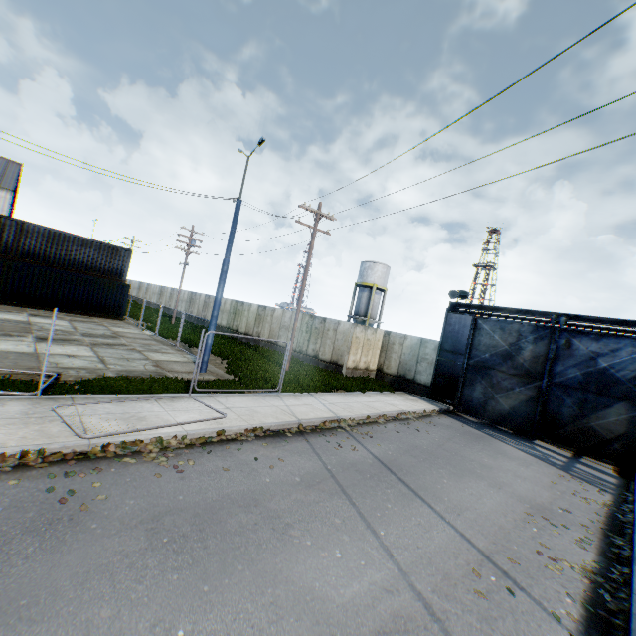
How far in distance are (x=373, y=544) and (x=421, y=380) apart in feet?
51.7

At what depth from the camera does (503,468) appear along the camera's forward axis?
10.4 meters

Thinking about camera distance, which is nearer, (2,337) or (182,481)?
(182,481)

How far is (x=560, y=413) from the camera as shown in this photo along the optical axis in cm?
1504

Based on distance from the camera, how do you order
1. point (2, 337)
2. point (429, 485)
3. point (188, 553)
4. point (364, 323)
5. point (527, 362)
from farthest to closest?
1. point (364, 323)
2. point (527, 362)
3. point (2, 337)
4. point (429, 485)
5. point (188, 553)

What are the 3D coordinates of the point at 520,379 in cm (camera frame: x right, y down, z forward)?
(1044, 316, 1642)

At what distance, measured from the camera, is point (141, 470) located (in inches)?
237

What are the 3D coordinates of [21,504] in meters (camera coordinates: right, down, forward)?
(-4.25, 2.67, 4.56)

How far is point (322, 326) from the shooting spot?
73.1 ft

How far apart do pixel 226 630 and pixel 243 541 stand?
1.36 meters

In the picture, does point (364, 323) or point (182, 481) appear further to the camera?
point (364, 323)

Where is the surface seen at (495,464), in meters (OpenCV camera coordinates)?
(5.91, 4.89, 10.60)

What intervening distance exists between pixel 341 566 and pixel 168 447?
448 cm

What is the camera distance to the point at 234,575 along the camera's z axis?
412 cm

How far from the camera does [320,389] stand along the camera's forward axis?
1581 centimetres

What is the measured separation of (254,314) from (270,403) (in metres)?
17.8

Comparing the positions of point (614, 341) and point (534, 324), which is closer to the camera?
point (614, 341)

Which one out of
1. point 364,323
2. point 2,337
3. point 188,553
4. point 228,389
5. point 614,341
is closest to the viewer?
point 188,553

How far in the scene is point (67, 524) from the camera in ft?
14.4

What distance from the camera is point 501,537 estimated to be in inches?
249

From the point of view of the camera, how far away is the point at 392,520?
612 centimetres

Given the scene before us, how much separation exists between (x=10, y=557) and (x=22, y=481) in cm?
172

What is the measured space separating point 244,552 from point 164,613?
127 centimetres
